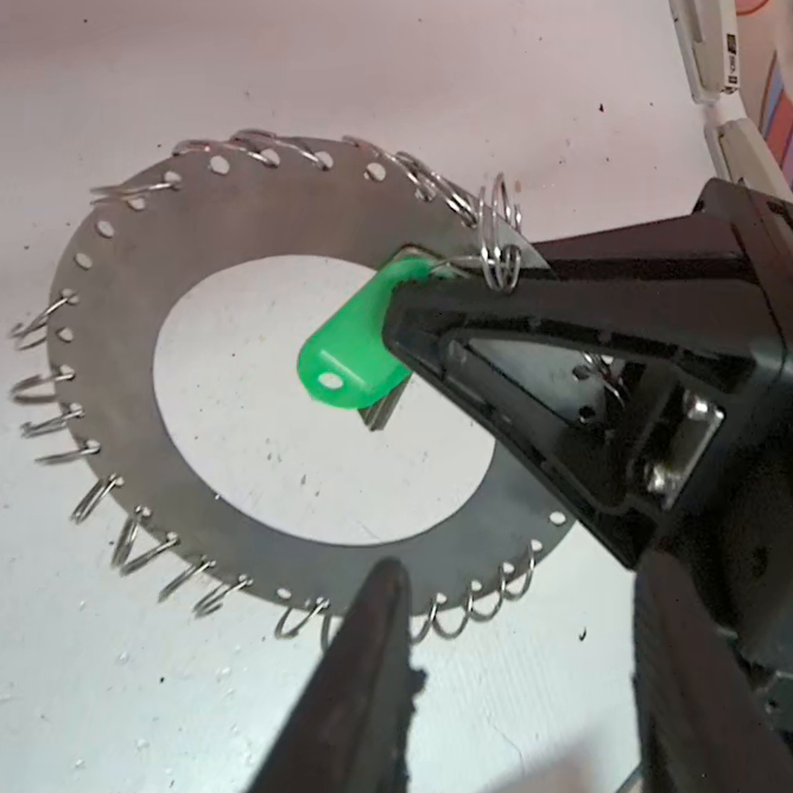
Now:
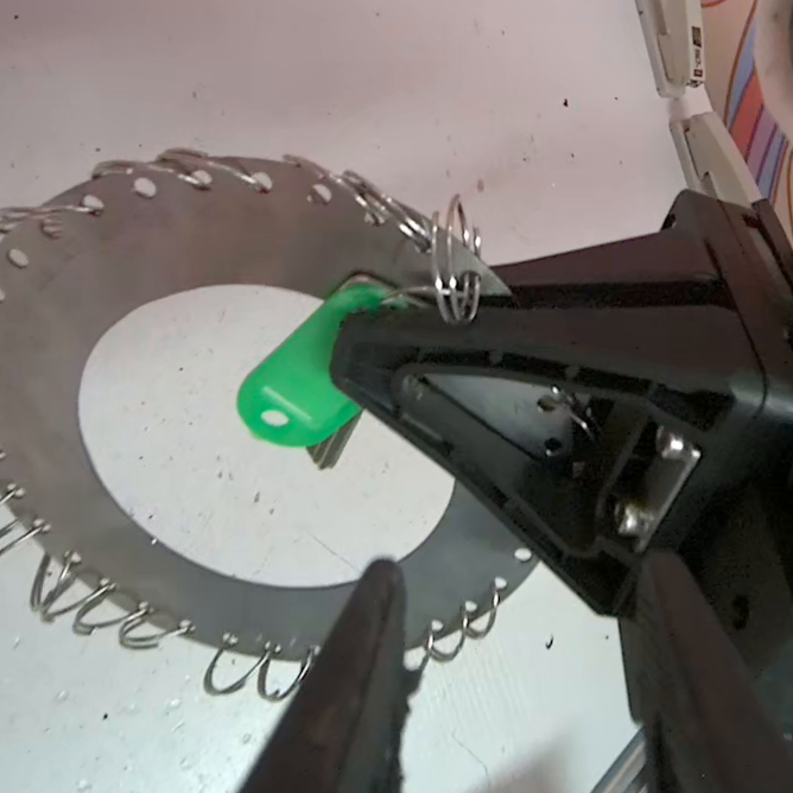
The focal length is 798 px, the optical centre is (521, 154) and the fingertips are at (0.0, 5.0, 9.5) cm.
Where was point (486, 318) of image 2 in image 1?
[526, 287]
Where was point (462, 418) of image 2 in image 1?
[502, 383]
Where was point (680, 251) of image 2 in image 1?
[708, 232]
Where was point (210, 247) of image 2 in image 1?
[277, 220]
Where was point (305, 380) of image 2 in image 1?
[360, 344]
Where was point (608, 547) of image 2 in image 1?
[637, 504]
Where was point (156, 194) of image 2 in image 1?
[229, 171]
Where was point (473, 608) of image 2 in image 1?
[510, 569]
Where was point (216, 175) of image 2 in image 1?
[283, 153]
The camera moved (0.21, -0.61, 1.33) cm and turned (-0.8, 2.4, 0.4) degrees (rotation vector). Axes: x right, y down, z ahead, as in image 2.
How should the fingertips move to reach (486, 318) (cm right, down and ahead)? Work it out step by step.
Match in image 1: (526, 287)
Lens distortion: small
Without the rotation = (526, 287) rotated by (0.8, -2.4, -0.4) degrees = (493, 276)
Disparity in y = 276 - 318 = -42 px
Pixels from centre = 276 - 154 = 122 px
Depth = (focal length * move down - pixels from centre * move ahead) / disparity = (798 * (-0.61) - 122 * 1.33) / (-42) = (-486.78 - 162.26) / (-42) = -649.04 / (-42) = 15.5 cm
Right of the camera ~ -0.7 cm
Down from the camera ~ 3.0 cm
Offset = (right, down, depth) - fingertips = (-0.7, 3.0, 15.5) - (0.0, 5.0, 9.5) = (-0.7, -2.0, 6.0) cm
If I closed now, would that point be between the fingertips? no
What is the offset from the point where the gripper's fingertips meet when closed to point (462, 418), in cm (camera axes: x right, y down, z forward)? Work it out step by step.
Match in image 1: (502, 383)
Lens distortion: small
Without the rotation = (502, 383) rotated by (0.8, -2.4, -0.4) degrees = (470, 372)
Disparity in y = 372 - 418 = -46 px
Pixels from centre = 372 - 154 = 218 px
Depth = (focal length * move down - pixels from centre * move ahead) / disparity = (798 * (-0.61) - 218 * 1.33) / (-46) = (-486.78 - 289.94) / (-46) = -776.72 / (-46) = 16.9 cm
Right of the camera ~ -1.3 cm
Down from the camera ~ 5.2 cm
Offset = (right, down, depth) - fingertips = (-1.3, 5.2, 16.9) - (0.0, 5.0, 9.5) = (-1.3, 0.2, 7.4) cm
If I closed now, would that point be between the fingertips? no
